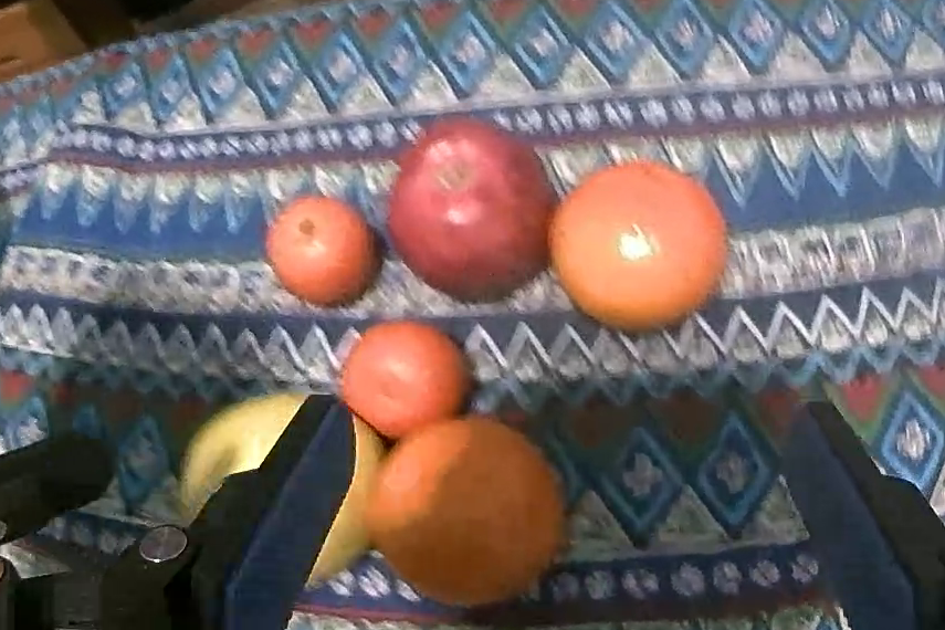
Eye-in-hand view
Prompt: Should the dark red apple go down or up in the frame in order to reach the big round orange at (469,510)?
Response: down

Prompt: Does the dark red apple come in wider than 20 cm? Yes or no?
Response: no

